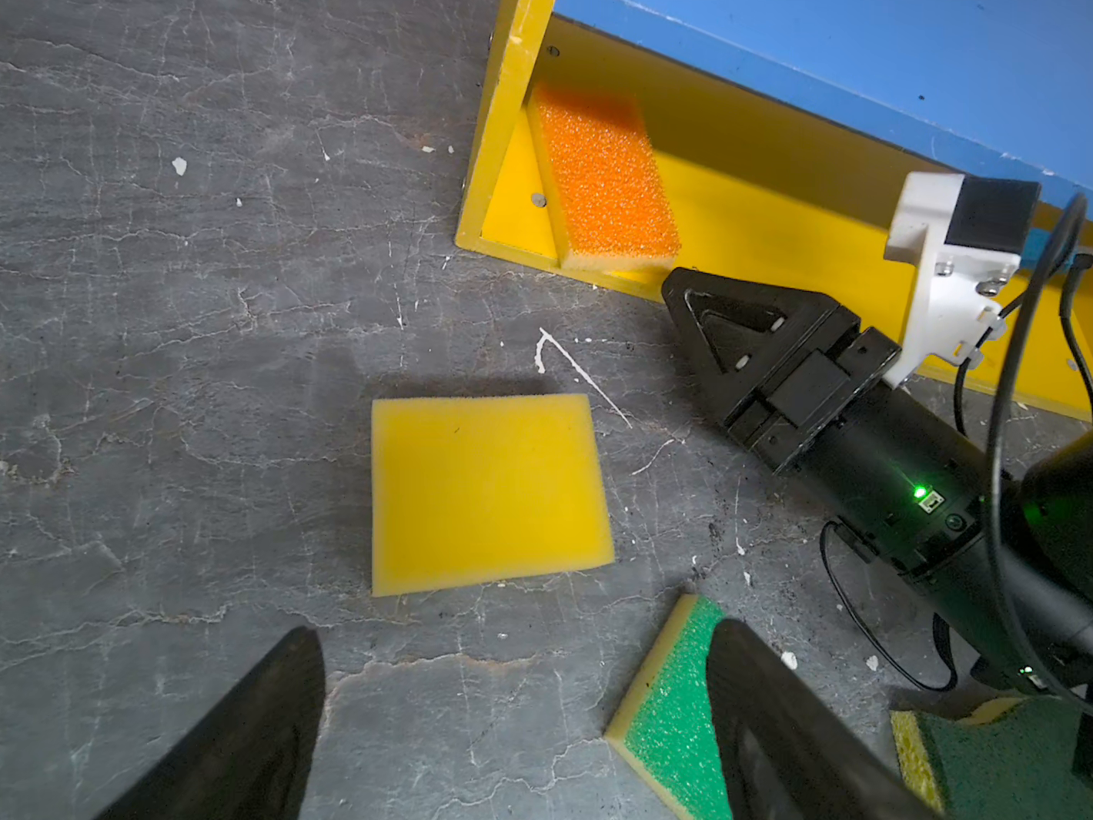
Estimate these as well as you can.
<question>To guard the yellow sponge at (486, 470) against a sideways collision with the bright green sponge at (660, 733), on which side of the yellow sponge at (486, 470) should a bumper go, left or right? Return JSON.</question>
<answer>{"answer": "right"}</answer>
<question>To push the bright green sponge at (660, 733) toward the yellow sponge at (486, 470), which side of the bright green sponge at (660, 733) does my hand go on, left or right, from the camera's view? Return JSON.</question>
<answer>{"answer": "right"}</answer>
